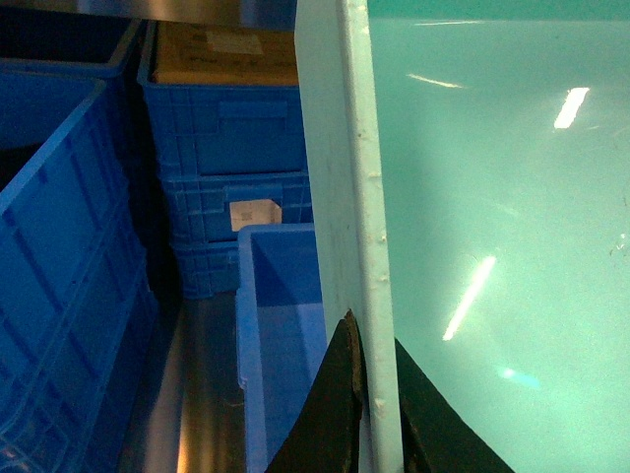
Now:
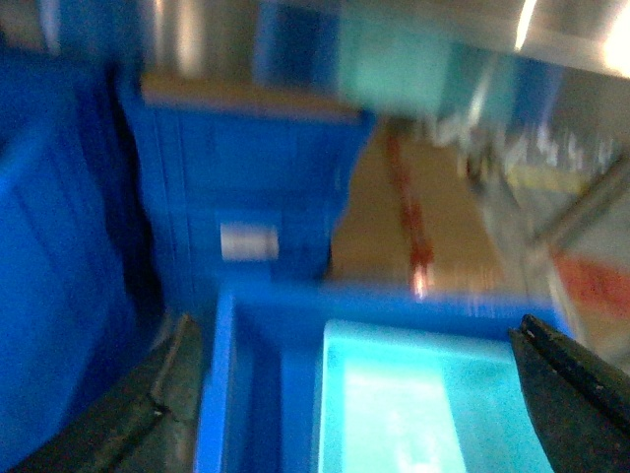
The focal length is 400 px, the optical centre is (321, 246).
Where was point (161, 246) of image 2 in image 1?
[179, 227]
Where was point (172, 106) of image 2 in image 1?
[183, 85]
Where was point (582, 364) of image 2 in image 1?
on the gripper
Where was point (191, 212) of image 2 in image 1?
[204, 187]
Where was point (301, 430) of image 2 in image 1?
hidden
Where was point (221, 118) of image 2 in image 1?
[224, 92]
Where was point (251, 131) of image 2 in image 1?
[249, 102]
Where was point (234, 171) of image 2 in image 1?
[238, 143]
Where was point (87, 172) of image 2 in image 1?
[114, 155]
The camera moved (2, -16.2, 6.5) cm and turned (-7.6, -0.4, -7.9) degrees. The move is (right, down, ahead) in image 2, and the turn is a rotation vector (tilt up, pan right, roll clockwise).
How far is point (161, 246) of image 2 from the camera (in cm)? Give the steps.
Same point in image 1: (179, 227)
Lens distortion: small
Without the rotation = (179, 227) rotated by (7.6, 0.4, 7.9) degrees = (187, 154)
Parallax in y = 154 - 246 = -92 px
Pixels from centre = 154 - 246 = -92 px
Depth = (focal length * move down - pixels from centre * move ahead) / parallax = (400 * (-16.2) - (-92) * 6.5) / (-92) = (-6480 - (-598)) / (-92) = -5882 / (-92) = 63.9 cm
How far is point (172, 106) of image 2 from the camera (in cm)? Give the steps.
Same point in image 1: (183, 85)
Lens distortion: small
Without the rotation = (183, 85) rotated by (7.6, 0.4, 7.9) degrees = (205, 1)
Parallax in y = 1 - 106 = -105 px
Pixels from centre = 1 - 246 = -245 px
Depth = (focal length * move down - pixels from centre * move ahead) / parallax = (400 * (-16.2) - (-245) * 6.5) / (-105) = (-6480 - (-1592.5)) / (-105) = -4887.5 / (-105) = 46.5 cm
